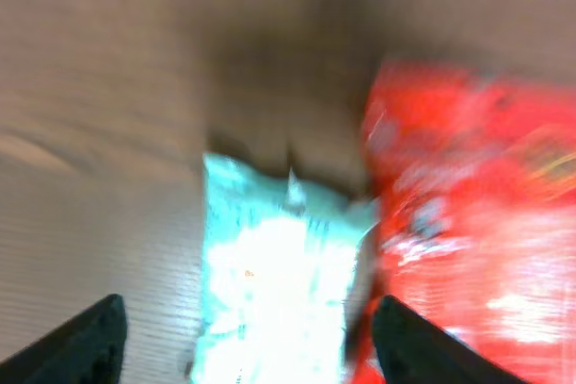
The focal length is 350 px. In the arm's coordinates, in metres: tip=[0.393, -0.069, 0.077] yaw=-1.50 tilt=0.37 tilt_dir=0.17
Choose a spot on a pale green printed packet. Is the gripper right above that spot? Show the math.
Pale green printed packet: pixel (285, 233)
Going straight down, the gripper lands at: (250, 256)
Error right in the image ≈ 0.016 m
Error up in the image ≈ 0.011 m
Image right, in the arm's axes = (cos(yaw), sin(yaw)) = (cos(-1.50), sin(-1.50)) = (0.071, -0.997)
Image up, in the arm's axes = (-sin(yaw), cos(yaw)) = (0.997, 0.071)
Move = error right * image right + error up * image up = 0.016 * (0.071, -0.997) + 0.011 * (0.997, 0.071) = (0.012, -0.015) m
Goal = tip + move = (0.393, -0.069) + (0.012, -0.015) = (0.405, -0.084) m
Distance to move = sqrt(0.012^2 + (-0.015)^2) = 0.019 m
Lined up (within 0.02 m)? 0.019 < 0.02, so yes
